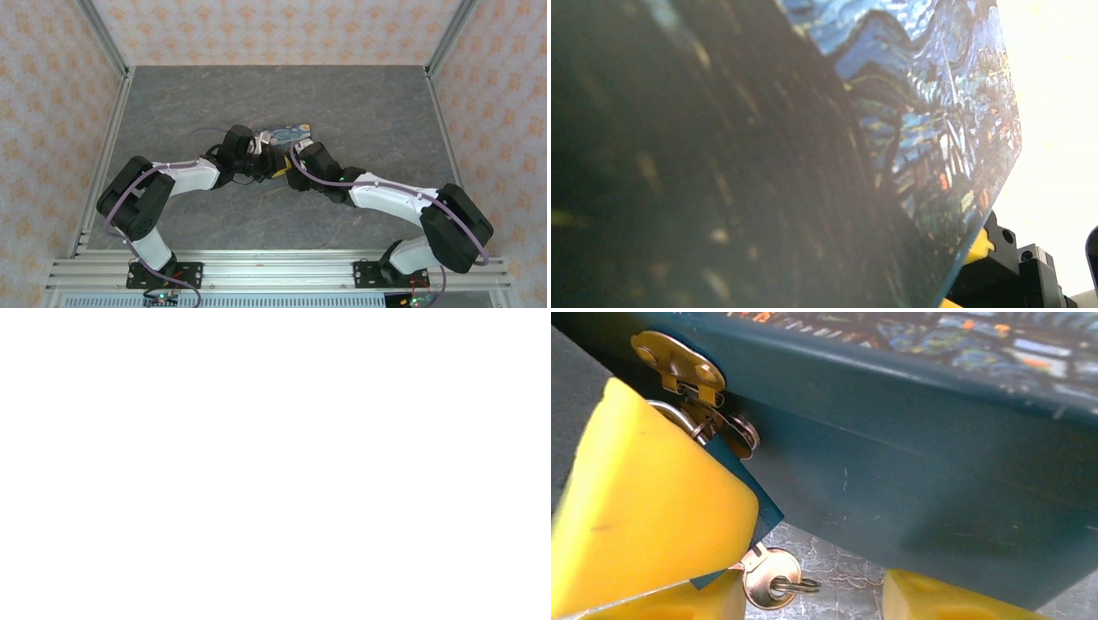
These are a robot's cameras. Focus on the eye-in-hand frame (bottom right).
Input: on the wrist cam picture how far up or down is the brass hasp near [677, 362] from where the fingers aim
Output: up: 2.3 in
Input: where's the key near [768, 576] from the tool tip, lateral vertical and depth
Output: left: 0.5 in; up: 0.3 in; back: 0.2 in
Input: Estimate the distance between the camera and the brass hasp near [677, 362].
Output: 2.8 in
